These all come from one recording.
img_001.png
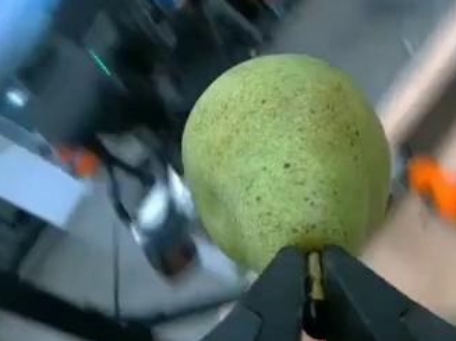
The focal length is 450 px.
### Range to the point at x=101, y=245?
501cm.

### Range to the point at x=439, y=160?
63cm.

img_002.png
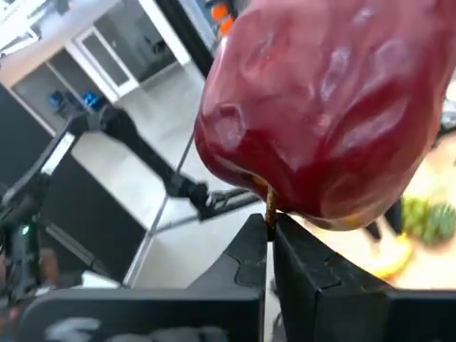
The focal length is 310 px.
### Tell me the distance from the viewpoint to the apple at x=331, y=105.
8cm.

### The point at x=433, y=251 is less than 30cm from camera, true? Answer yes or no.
No.

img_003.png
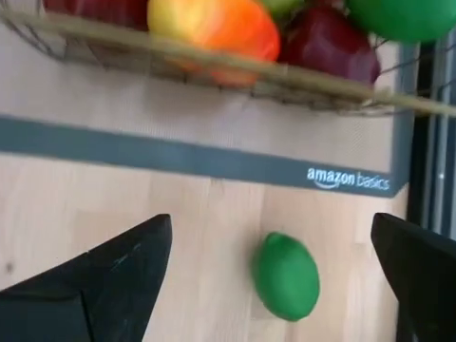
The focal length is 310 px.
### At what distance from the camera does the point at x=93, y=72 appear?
23cm.

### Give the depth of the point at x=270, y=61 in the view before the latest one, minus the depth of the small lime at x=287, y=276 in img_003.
-12cm.

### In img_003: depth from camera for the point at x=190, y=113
24cm.

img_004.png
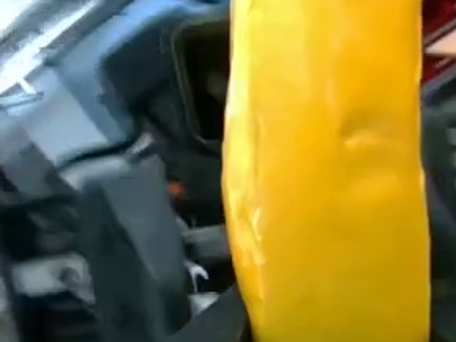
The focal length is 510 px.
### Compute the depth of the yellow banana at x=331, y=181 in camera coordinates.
7cm.

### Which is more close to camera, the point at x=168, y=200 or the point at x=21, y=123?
The point at x=168, y=200.

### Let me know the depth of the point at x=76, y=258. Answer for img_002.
196cm.

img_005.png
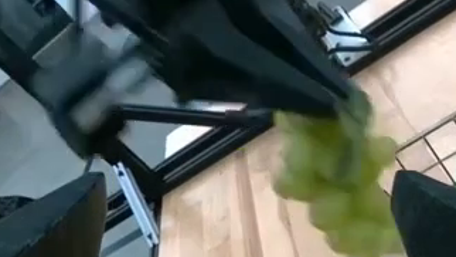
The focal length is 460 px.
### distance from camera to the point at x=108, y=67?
20cm.

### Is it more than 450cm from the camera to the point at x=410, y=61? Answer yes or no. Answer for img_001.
No.

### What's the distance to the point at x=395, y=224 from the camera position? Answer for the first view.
63cm.

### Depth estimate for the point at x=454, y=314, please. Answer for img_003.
7cm.

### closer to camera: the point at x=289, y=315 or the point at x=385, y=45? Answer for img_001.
The point at x=289, y=315.

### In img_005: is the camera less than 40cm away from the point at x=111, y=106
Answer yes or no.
Yes.

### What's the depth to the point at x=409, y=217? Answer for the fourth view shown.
7cm.

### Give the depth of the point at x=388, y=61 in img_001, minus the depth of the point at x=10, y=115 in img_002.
70cm.

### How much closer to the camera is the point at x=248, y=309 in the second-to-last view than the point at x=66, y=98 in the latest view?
11cm.

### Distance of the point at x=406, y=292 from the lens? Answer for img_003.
9cm.

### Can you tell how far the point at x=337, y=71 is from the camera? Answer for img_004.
7cm.

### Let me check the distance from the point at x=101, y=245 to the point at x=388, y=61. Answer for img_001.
368cm.

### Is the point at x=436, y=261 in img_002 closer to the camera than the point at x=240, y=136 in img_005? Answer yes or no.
Yes.

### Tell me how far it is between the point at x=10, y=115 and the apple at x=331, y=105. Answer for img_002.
219cm.

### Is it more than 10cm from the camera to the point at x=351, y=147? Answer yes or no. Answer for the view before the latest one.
No.

